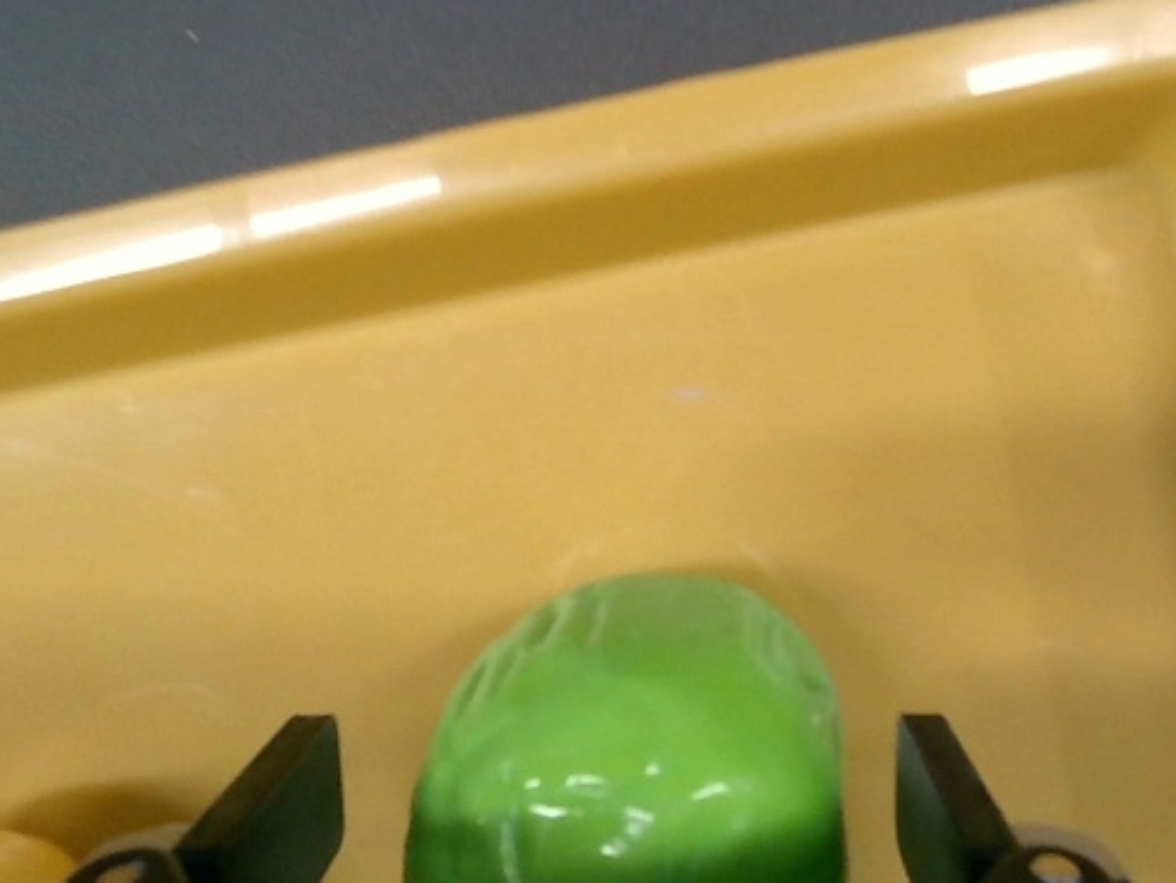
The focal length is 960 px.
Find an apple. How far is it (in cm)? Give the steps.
Pixel: (627, 768)
Endpoints: (417, 788), (841, 788)
Apparent span = 841 - 417 = 424 px
Real span ≈ 6.0 cm
Depth = focal length * real span / apparent span = 960 * 6.0 / 424 = 13.6 cm
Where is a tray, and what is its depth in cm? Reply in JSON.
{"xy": [607, 188], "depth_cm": 16.4}
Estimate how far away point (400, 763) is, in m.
0.19
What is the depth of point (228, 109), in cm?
18.4
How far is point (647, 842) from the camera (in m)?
0.12
